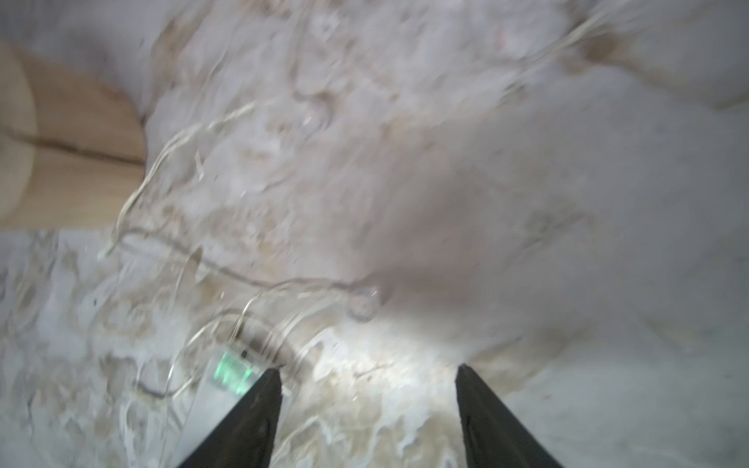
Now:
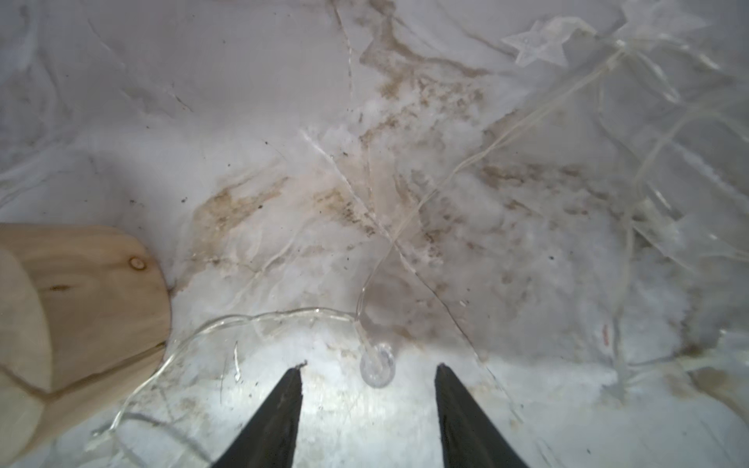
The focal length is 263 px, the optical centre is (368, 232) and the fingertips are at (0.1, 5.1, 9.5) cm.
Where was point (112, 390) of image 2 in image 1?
[100, 187]
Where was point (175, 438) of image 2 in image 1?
[163, 242]
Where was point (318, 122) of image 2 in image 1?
out of view
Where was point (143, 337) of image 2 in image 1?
[120, 143]
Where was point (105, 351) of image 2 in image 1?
[85, 133]
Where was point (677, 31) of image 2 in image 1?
out of view
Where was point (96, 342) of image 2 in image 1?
[75, 120]
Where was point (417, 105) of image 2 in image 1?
out of view
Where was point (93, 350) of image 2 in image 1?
[73, 125]
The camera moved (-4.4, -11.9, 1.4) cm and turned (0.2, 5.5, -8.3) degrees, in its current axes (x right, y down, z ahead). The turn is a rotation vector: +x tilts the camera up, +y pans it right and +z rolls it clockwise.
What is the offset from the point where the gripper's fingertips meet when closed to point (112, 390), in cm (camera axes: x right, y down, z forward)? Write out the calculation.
Same point in image 1: (100, 187)
Lens distortion: small
Without the rotation = (100, 187) rotated by (-0.2, -5.5, 8.3) degrees = (54, 139)
Shift in y = 139 − 390 = -251 px
Pixels from centre = 139 − 232 = -93 px
Depth = (focal length × move down − pixels from centre × move ahead) ÷ shift = (263 × (-11.9) − (-93) × 1.4) ÷ (-251) = (-3129.7 − (-130.2)) ÷ (-251) = -2999.5 ÷ (-251) = 12.0 cm
Right of the camera ≈ -11.7 cm
Down from the camera ≈ 6.8 cm
From the fingertips = (right, down, depth) − fingertips = (-11.7, 6.8, 12.0) − (0.1, 5.1, 9.5) = (-11.8, 1.7, 2.5) cm
Between the fingers? no
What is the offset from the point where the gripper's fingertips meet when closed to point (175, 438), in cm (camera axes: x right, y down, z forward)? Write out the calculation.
Same point in image 1: (163, 242)
Lens distortion: small
Without the rotation = (163, 242) rotated by (-0.2, -5.5, 8.3) degrees = (120, 210)
Shift in y = 210 − 438 = -228 px
Pixels from centre = 210 − 232 = -22 px
Depth = (focal length × move down − pixels from centre × move ahead) ÷ shift = (263 × (-11.9) − (-22) × 1.4) ÷ (-228) = (-3129.7 − (-30.8)) ÷ (-228) = -3098.9 ÷ (-228) = 13.6 cm
Right of the camera ≈ -10.0 cm
Down from the camera ≈ 10.0 cm
From the fingertips = (right, down, depth) − fingertips = (-10.0, 10.0, 13.6) − (0.1, 5.1, 9.5) = (-10.1, 4.9, 4.1) cm
Between the fingers? no
